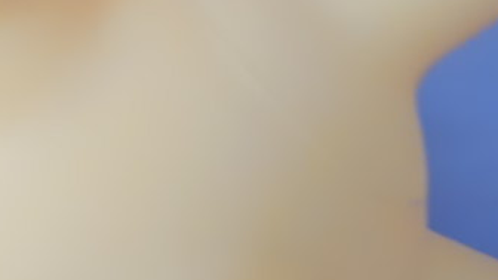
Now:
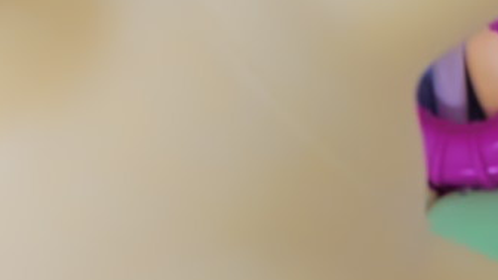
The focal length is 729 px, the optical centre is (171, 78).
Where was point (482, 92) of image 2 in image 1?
out of view
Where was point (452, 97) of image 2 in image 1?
out of view
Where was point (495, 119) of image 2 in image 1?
out of view
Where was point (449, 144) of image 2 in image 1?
out of view
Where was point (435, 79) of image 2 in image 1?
out of view
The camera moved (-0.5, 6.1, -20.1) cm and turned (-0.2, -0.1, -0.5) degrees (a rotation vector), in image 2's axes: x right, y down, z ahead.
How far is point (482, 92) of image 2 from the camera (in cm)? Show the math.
Match in image 1: out of view, so can't triangulate
Estimated depth ≈ 30.7 cm
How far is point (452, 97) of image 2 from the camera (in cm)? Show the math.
Match in image 1: out of view, so can't triangulate
Estimated depth ≈ 31.5 cm
